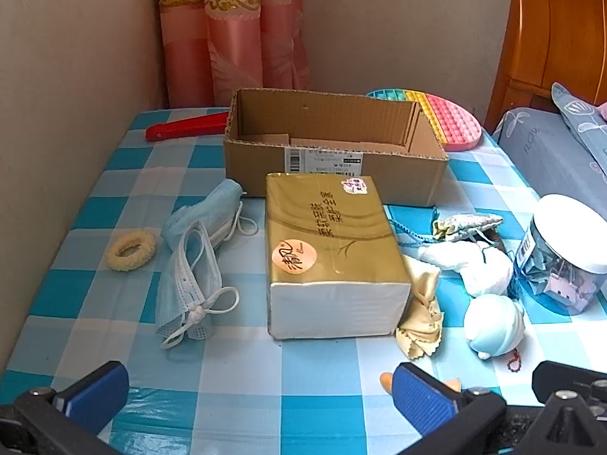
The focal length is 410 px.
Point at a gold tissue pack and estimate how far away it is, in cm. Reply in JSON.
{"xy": [339, 278], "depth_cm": 25.5}
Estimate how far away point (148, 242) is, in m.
0.350
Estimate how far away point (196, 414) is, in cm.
25.3
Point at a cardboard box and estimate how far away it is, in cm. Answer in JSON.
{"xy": [276, 129], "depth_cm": 49.0}
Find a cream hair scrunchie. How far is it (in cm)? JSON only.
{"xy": [140, 239], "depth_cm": 35.6}
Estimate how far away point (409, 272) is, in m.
0.285
